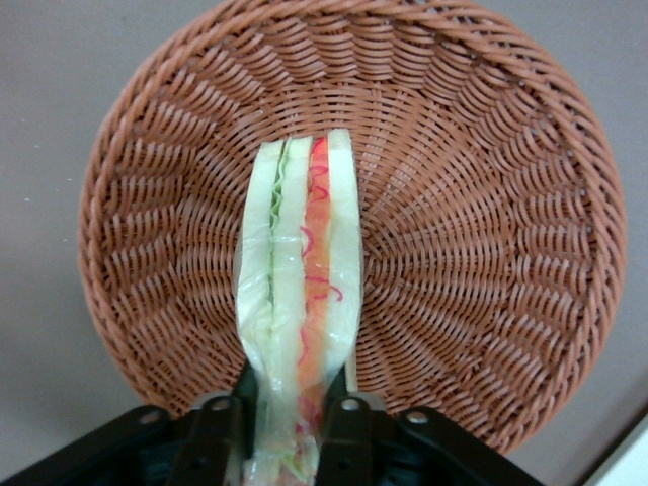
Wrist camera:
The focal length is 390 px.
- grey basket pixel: no grey basket visible
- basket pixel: (486, 224)
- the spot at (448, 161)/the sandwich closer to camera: the sandwich
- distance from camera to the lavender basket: can't see any lavender basket
